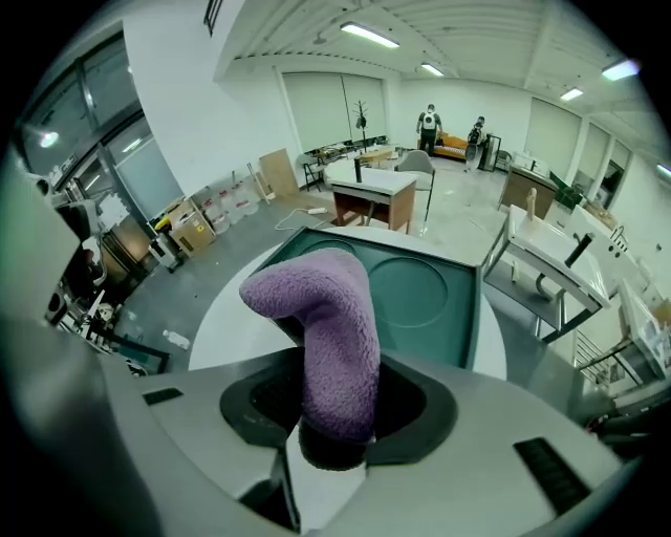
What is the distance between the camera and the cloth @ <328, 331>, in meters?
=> 0.078 m.
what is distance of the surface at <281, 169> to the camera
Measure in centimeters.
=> 271.8 cm.
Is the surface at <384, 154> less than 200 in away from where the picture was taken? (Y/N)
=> Y.
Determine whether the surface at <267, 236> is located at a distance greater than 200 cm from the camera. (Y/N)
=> N.
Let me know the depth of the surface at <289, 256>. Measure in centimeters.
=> 21.7 cm.
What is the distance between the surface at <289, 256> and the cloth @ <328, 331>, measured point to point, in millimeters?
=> 162 mm.
